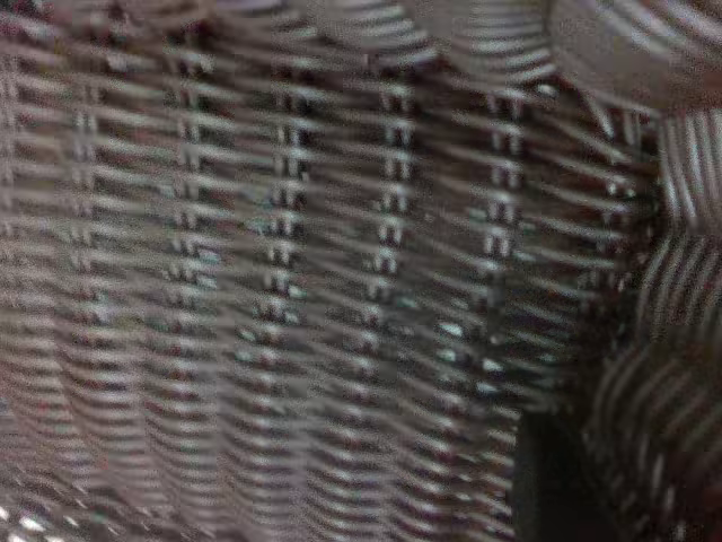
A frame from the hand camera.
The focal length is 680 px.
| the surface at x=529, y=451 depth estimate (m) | 0.112 |
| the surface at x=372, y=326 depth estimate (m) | 0.151 |
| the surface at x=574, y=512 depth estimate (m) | 0.091 |
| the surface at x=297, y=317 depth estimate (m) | 0.154 |
